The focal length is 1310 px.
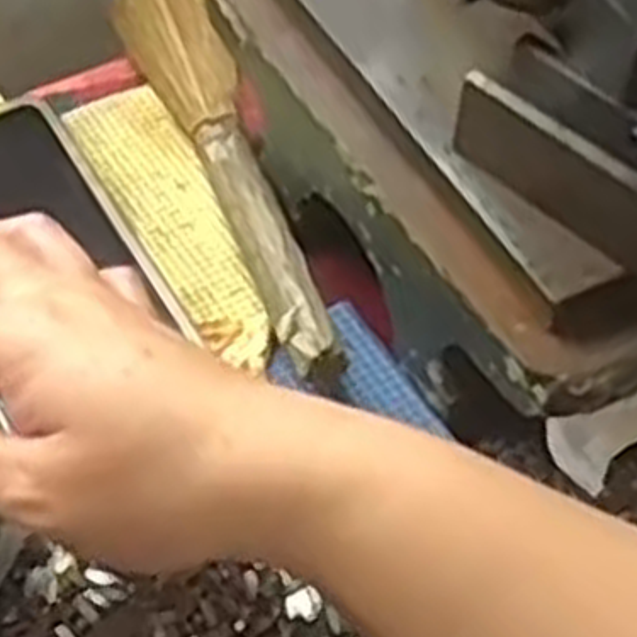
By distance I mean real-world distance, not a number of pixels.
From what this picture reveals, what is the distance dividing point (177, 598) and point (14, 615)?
0.158ft

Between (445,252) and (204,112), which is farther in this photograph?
(204,112)

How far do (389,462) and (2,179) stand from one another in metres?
0.234

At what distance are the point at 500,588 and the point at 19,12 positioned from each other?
474mm

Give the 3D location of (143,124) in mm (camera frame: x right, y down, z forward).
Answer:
(-69, -76, 515)

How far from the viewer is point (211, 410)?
308 mm

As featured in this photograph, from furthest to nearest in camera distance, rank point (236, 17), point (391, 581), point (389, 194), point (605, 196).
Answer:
point (236, 17), point (389, 194), point (605, 196), point (391, 581)

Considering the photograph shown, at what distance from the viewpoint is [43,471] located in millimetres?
307

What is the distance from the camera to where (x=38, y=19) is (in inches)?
26.84

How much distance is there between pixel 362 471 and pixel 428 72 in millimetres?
159

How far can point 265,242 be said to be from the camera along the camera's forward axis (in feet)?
1.483

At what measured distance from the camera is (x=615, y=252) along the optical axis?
36.6 centimetres

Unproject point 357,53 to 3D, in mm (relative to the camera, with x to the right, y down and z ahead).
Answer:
(12, -84, 425)

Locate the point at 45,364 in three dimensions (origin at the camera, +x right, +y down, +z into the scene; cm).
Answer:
(-6.5, 1.1, 30.9)

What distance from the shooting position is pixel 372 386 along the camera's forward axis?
44.5 cm

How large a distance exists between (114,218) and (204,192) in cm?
3.7

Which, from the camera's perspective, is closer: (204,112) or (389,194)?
(389,194)

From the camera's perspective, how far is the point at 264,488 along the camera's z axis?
30.3 cm

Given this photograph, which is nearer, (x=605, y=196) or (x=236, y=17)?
(x=605, y=196)

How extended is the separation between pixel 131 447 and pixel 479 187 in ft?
0.468

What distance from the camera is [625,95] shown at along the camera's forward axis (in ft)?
1.203

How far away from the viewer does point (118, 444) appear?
0.991 feet

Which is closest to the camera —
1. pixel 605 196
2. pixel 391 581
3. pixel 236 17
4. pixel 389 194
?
pixel 391 581
